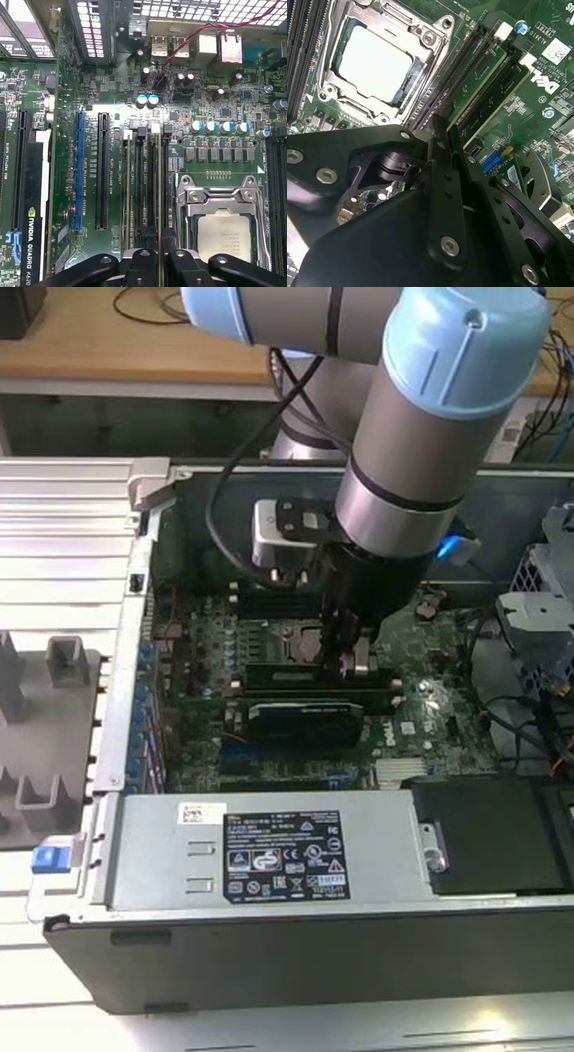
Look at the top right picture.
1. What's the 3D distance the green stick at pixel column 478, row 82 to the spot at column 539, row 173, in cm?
6.7 cm
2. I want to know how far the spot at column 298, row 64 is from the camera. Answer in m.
0.172 m
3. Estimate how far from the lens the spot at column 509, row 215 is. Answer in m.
0.091 m
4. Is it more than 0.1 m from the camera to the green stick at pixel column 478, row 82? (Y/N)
Y
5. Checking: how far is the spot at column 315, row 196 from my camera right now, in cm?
6.7 cm
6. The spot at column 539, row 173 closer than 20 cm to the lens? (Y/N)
Y
